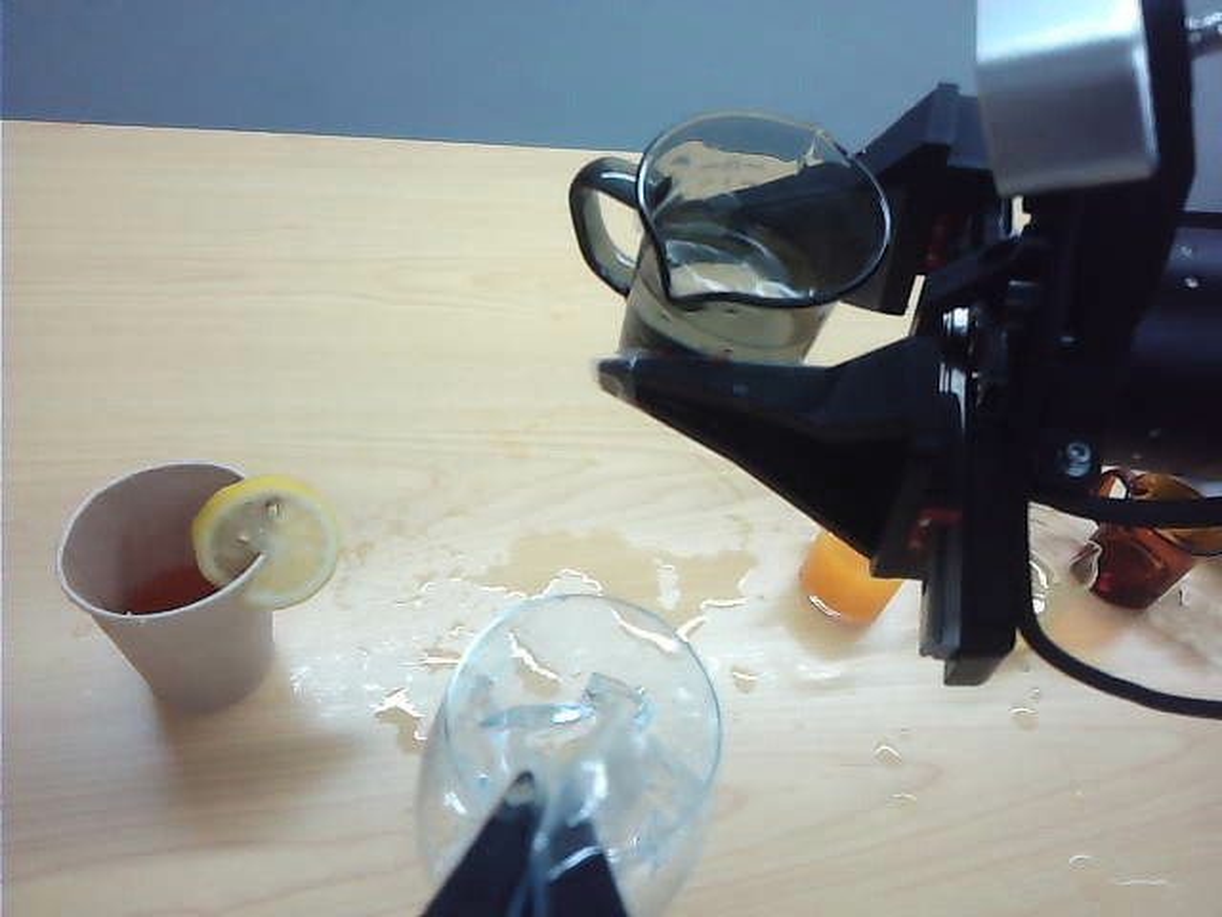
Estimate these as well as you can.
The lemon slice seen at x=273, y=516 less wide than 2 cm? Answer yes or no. No
